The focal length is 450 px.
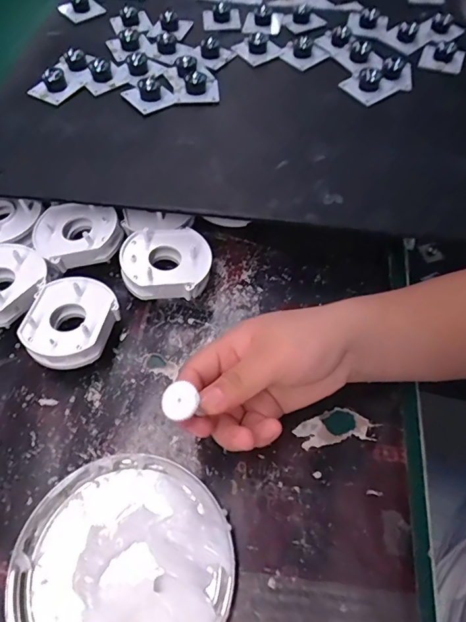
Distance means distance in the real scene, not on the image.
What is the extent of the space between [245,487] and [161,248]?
0.640 ft

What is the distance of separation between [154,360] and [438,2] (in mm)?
610

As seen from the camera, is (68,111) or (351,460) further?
(68,111)

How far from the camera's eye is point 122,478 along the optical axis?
29.9cm

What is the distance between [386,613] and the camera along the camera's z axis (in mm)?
259

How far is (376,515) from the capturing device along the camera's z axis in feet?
0.944

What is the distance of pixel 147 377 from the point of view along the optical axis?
1.107 ft

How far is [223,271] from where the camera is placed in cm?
39.0

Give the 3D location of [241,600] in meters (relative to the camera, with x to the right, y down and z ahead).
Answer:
(0.005, 0.171, 0.264)

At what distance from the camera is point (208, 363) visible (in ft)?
0.867

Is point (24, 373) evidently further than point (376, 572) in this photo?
Yes

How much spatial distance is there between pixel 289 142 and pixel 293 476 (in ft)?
0.928

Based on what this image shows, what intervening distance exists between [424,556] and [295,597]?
8.4 centimetres

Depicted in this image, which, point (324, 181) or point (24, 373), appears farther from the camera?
point (324, 181)

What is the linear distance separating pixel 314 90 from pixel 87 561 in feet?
1.488

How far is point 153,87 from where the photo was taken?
426 millimetres

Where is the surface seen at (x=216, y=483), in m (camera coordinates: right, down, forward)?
(-0.011, 0.115, 0.297)

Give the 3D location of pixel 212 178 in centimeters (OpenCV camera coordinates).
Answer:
(-1.7, -11.1, 37.2)

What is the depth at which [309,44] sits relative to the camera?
1.591ft

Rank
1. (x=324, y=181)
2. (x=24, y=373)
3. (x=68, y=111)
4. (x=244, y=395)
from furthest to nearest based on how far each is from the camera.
(x=68, y=111) > (x=324, y=181) > (x=24, y=373) > (x=244, y=395)

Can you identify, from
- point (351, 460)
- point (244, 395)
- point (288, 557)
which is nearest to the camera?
point (244, 395)

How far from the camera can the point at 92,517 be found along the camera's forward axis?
288 millimetres

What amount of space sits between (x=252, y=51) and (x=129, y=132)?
0.645 feet
